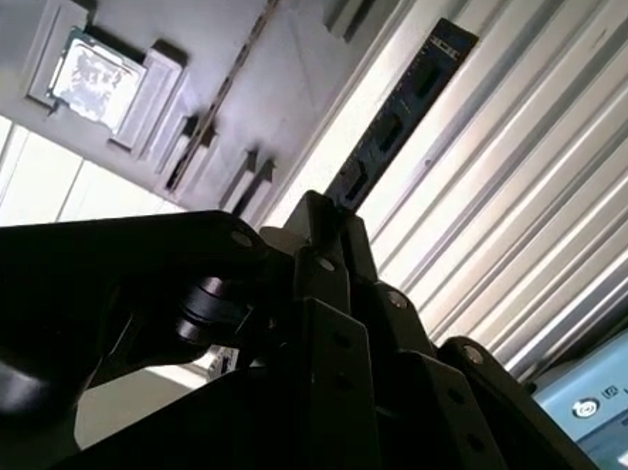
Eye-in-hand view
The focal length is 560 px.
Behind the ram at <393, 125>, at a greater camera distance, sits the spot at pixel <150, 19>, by 0.12 m.
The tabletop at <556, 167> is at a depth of 0.31 m.
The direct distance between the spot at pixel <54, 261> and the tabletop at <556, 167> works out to 0.29 m.
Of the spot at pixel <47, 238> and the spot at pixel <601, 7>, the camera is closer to the spot at pixel <47, 238>.
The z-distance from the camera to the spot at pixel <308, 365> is 0.08 m.
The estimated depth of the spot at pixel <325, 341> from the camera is 0.09 m.
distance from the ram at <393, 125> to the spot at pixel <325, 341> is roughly 0.07 m
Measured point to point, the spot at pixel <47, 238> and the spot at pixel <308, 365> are 0.04 m apart.
